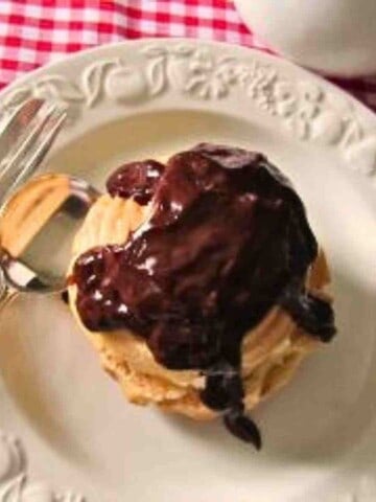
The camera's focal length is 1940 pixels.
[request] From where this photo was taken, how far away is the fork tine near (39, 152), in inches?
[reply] 29.6 inches
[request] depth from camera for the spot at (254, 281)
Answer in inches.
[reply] 26.5 inches
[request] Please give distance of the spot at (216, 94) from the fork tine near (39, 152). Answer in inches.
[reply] 3.1 inches
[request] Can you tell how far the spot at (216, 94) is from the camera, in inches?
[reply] 30.6 inches
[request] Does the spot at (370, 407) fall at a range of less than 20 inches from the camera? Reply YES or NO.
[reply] NO
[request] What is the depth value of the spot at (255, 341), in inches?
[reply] 27.2 inches
